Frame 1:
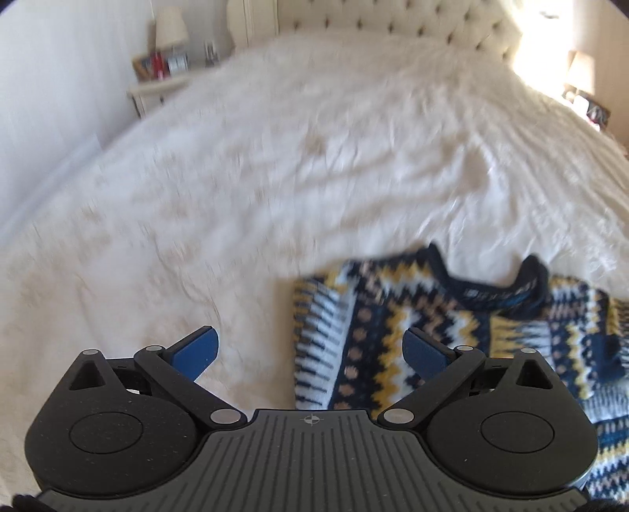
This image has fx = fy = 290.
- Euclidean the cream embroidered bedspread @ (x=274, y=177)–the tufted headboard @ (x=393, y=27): 134 cm
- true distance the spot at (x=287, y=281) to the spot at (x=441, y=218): 22 cm
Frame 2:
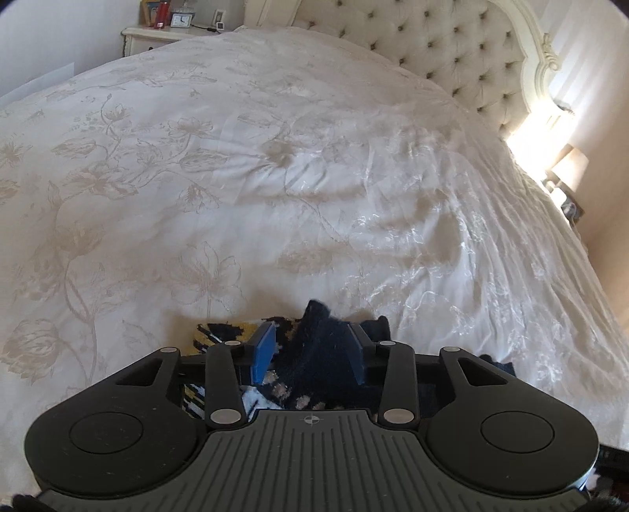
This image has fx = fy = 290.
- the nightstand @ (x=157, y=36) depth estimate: 93 cm
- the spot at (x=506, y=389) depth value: 6 cm
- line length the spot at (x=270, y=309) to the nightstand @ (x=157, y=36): 150 cm
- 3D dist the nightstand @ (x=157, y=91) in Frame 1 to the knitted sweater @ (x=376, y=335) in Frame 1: 164 cm
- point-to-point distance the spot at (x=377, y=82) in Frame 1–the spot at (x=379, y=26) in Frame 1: 77 cm
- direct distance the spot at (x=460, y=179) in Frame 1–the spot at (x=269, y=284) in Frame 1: 35 cm
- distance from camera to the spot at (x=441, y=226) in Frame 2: 44 cm
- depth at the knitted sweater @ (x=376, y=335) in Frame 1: 26 cm
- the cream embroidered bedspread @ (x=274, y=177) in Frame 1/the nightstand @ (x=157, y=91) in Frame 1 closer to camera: the cream embroidered bedspread
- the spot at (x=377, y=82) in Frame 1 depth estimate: 73 cm
